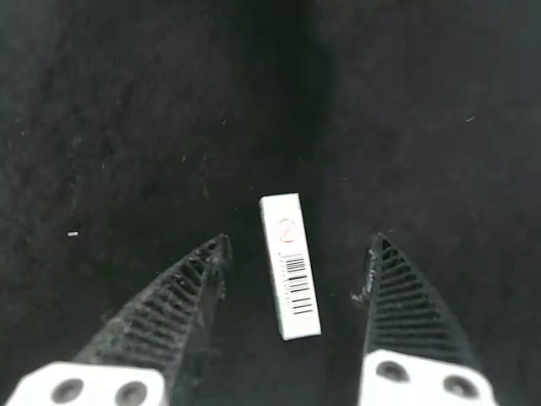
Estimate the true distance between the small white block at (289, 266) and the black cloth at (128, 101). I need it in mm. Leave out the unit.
106
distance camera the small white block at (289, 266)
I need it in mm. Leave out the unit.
166
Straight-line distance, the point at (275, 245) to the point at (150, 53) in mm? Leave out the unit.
108
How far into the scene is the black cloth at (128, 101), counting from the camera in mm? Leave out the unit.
179
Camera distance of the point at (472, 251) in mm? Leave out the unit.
182
